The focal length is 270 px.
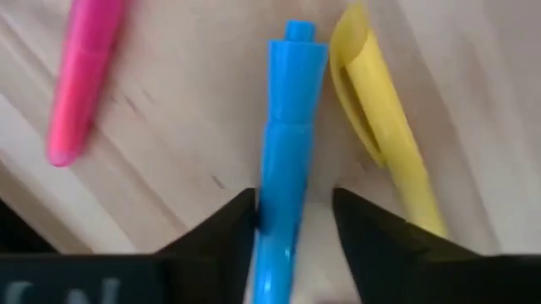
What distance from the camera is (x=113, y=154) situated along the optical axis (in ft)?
0.378

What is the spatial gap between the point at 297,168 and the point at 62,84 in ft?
0.290

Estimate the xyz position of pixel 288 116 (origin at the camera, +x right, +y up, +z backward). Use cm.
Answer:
(0.5, 1.2, -8.6)

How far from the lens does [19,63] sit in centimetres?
10.4

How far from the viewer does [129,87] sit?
10.4cm

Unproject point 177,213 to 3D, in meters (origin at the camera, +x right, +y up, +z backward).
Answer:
(-0.043, -0.027, -0.124)

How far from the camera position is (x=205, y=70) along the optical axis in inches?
3.90

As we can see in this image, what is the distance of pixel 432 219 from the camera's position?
103mm

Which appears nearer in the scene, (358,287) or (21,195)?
(358,287)

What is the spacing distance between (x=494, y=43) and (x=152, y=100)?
120 millimetres

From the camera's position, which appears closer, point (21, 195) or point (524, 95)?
point (524, 95)

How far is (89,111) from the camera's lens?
10.5cm

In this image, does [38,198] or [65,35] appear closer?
[65,35]

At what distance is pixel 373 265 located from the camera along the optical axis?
0.247 feet

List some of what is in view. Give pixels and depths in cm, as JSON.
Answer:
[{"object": "pink marker", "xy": [80, 77], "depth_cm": 9.5}, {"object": "blue marker", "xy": [287, 127], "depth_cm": 8.7}]

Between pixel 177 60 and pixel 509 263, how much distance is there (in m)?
0.103

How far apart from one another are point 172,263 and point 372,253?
59 mm

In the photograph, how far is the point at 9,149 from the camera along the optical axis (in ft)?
0.390
